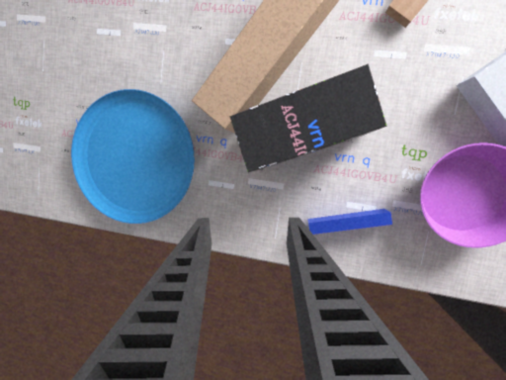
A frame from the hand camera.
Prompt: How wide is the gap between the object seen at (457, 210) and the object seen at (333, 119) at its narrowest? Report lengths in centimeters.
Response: about 6.4 cm

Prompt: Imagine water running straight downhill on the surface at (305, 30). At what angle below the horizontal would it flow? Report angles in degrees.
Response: about 89°

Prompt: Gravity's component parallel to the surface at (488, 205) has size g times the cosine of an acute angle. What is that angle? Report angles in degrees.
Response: about 90°

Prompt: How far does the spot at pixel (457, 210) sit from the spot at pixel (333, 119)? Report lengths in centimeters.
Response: about 17.2 cm

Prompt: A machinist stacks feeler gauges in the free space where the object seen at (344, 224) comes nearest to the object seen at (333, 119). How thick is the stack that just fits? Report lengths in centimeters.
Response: about 6.9 cm

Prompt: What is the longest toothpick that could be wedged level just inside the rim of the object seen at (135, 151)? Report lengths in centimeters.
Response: about 15.4 cm

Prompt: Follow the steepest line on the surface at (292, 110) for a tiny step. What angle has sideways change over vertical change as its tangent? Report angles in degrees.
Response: about 90°

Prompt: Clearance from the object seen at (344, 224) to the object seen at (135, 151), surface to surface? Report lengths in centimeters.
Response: about 13.8 cm

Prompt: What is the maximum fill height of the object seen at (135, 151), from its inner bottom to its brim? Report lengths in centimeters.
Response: about 1.0 cm

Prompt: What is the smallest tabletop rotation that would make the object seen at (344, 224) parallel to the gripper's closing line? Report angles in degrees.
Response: about 10°

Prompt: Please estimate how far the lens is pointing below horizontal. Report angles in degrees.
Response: about 79°

